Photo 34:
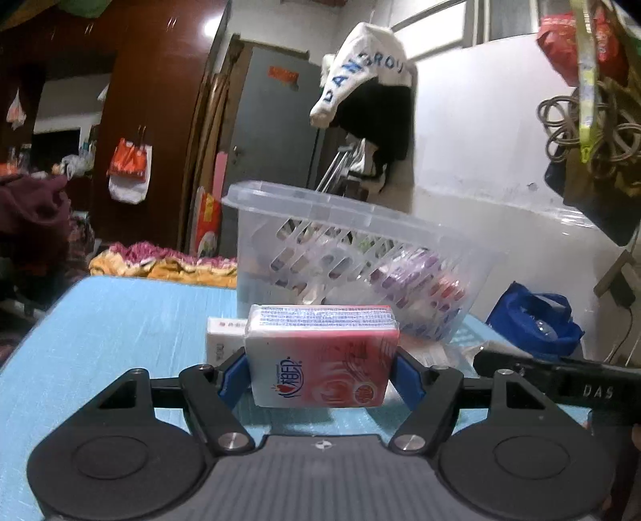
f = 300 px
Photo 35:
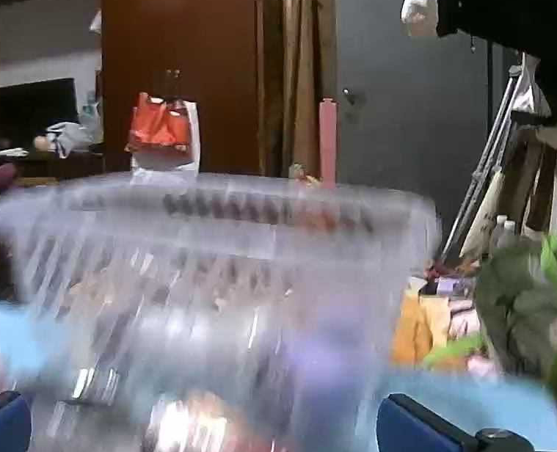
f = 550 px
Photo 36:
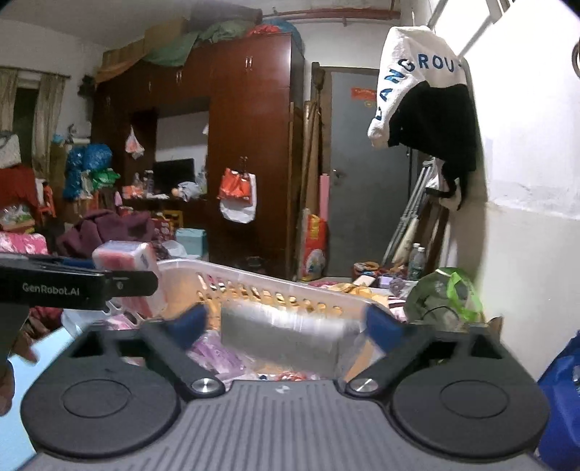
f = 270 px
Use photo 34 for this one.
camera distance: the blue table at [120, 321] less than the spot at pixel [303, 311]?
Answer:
No
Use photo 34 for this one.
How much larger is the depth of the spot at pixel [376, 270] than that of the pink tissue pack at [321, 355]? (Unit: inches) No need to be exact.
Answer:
5 inches
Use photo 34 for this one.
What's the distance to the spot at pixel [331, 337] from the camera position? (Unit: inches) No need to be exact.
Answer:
5 inches
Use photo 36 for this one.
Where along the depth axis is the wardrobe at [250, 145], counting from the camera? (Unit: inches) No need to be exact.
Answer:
88 inches
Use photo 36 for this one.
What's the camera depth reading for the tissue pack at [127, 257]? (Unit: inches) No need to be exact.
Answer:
7 inches
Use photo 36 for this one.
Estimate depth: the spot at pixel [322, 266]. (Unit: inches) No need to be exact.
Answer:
100 inches
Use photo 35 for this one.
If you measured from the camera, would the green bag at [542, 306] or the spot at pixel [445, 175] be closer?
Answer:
The green bag at [542, 306]
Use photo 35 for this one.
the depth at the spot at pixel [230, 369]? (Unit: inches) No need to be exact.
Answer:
12 inches
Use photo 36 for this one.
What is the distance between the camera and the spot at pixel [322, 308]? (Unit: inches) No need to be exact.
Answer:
11 inches
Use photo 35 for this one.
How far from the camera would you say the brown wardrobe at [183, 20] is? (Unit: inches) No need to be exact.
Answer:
94 inches
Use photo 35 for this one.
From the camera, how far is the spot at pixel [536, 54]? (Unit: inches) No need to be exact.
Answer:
43 inches
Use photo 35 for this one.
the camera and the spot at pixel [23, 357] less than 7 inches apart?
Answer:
No
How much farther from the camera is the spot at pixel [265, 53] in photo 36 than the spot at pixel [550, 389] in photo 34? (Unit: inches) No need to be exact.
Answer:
74 inches
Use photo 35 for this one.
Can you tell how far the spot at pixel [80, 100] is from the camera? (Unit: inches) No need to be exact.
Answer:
119 inches
